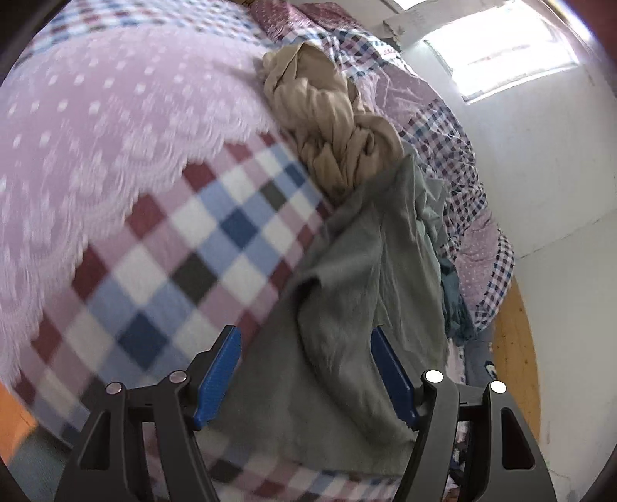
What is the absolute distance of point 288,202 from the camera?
0.648ft

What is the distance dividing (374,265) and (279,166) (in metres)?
0.125

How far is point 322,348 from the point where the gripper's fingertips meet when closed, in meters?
0.044

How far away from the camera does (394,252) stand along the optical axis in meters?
0.258

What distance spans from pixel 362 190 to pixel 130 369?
25.2 centimetres

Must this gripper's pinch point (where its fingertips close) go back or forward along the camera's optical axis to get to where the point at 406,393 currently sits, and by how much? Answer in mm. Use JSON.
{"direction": "back", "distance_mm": 61}

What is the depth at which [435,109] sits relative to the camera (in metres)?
0.649

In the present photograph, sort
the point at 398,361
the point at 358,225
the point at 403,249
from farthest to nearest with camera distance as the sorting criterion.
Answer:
the point at 403,249 → the point at 358,225 → the point at 398,361

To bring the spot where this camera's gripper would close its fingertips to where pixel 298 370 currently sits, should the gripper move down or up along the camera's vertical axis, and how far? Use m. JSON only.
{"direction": "down", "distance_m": 0.040}

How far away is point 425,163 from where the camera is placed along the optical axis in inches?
25.96

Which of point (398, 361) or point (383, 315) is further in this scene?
point (383, 315)

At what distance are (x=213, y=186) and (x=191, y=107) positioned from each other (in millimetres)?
75

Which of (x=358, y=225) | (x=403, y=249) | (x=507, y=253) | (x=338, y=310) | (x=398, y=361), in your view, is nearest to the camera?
(x=398, y=361)

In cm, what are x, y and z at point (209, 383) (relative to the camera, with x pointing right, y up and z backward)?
(-3.3, -4.1, -7.3)

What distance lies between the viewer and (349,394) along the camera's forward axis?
173 millimetres

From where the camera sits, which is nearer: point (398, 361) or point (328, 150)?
point (398, 361)

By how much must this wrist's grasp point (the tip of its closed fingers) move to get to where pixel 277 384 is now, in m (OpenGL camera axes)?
(-0.018, -0.044, -0.018)

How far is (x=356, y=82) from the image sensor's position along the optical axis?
1.593ft

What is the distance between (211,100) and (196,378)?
20.9cm

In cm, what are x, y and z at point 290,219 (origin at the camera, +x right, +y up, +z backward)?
(-1.1, 4.0, -19.3)

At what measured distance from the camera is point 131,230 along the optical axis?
10.5cm

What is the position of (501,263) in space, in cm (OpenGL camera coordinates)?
(88.1, 2.1, -78.6)

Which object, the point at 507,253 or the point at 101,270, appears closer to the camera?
the point at 101,270

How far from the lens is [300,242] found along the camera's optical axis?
0.637ft

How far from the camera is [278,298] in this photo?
164mm

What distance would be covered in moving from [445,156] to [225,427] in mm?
982

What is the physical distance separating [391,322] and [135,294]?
232 millimetres
